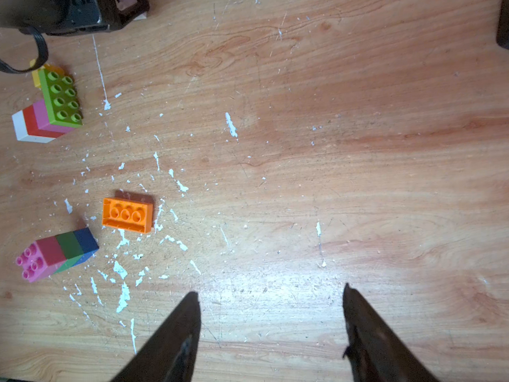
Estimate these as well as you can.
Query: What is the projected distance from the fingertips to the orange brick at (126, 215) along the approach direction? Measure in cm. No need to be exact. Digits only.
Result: 16
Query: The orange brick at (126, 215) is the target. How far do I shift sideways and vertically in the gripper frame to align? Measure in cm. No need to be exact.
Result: 18 to the left; 8 down
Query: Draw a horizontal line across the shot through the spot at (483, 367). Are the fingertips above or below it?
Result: above
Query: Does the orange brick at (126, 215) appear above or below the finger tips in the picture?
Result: above
